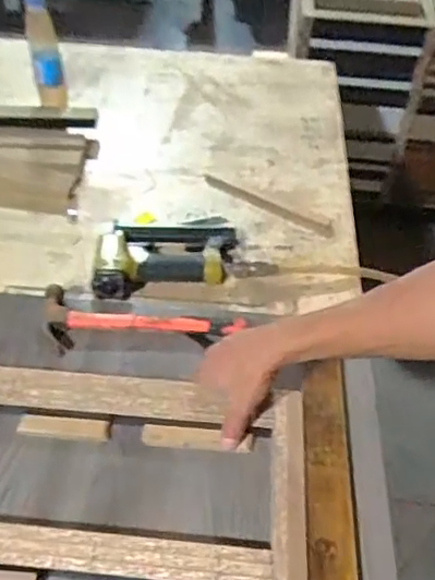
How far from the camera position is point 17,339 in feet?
2.399

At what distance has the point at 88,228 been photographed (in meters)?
0.893

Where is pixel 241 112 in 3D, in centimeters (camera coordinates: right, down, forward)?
(4.6, -33.8, 121.0)

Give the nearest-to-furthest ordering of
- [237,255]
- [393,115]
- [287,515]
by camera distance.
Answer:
[287,515] → [237,255] → [393,115]

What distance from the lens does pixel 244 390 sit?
57.7 cm

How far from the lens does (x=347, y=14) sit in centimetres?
199.0

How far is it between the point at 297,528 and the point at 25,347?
14.67 inches

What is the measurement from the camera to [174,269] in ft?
2.723

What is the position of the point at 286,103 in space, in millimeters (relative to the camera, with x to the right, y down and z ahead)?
(134, -363, 1235)

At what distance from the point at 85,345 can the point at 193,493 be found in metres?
0.227

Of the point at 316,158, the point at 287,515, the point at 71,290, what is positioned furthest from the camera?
the point at 316,158

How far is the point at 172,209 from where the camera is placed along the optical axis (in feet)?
3.154

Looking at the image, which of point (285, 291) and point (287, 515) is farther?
point (285, 291)

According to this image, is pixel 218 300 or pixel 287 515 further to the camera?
pixel 218 300

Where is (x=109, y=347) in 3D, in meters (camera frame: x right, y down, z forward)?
(-0.127, 0.068, 0.726)

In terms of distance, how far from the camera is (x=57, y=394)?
2.120 ft

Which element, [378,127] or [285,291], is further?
[378,127]

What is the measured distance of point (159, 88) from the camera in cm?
124.8

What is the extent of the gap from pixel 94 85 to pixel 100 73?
8.4 cm

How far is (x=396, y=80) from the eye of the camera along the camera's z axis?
1.958m

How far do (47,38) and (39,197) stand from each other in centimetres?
29.8

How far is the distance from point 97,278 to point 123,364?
0.122 metres

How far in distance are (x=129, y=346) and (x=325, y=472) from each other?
0.885 ft
